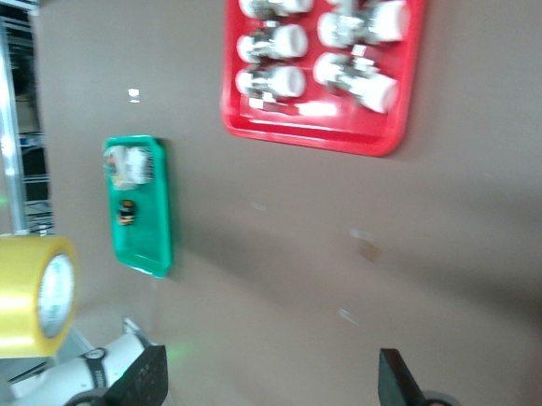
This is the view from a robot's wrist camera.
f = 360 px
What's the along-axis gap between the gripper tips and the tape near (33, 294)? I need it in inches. 4.2 inches
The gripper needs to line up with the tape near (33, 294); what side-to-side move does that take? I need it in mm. 190 millimeters to the left
